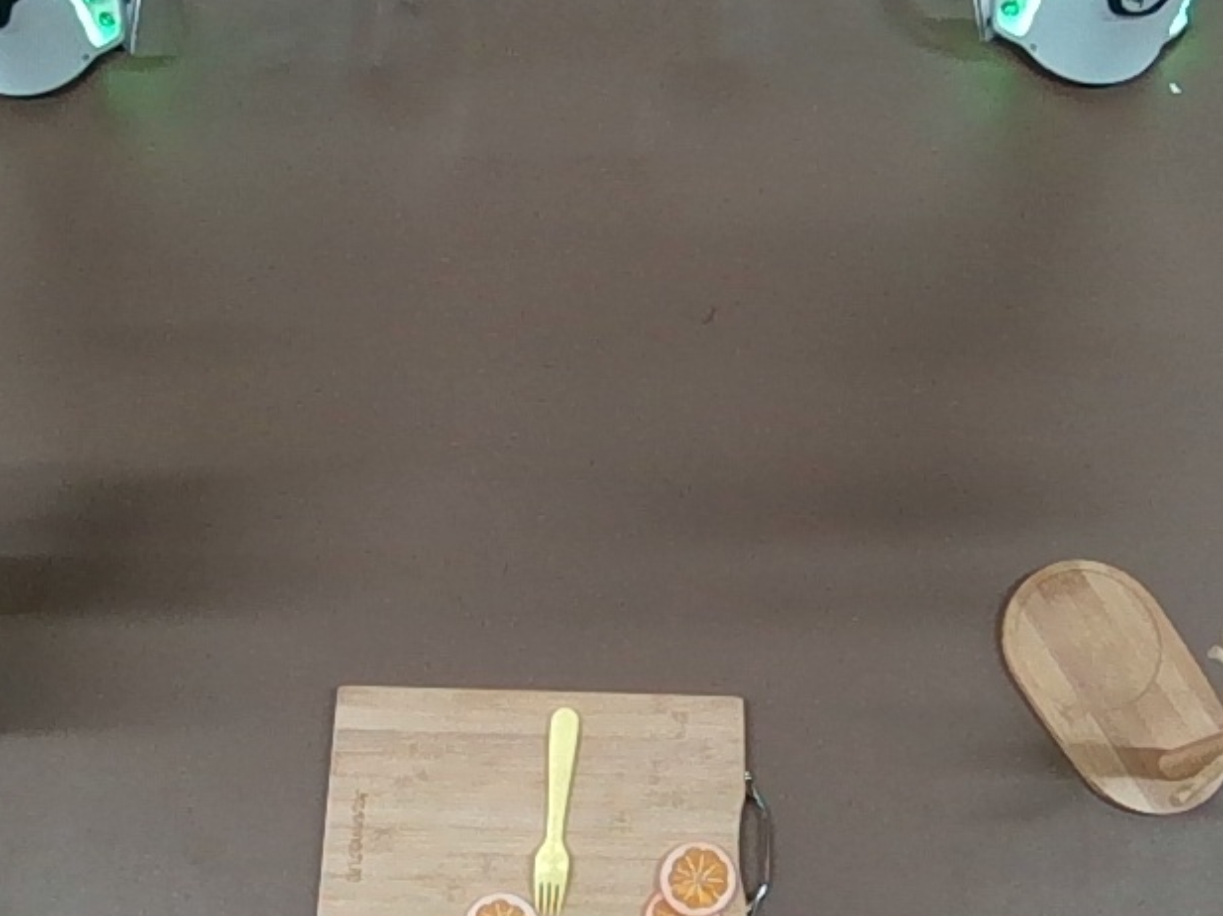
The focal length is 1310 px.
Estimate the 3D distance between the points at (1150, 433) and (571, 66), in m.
0.639
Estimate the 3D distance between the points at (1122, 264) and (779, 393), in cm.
34.9
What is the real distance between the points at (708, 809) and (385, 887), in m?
0.258
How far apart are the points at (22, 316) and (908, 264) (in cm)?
82.2
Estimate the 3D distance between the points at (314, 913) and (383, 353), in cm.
48.5
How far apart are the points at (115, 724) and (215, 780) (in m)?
0.096
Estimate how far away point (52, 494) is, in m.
1.144
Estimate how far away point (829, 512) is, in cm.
112.3
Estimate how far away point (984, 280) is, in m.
1.202
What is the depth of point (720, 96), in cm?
128.0
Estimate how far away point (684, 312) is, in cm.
119.8
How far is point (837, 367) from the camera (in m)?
1.174
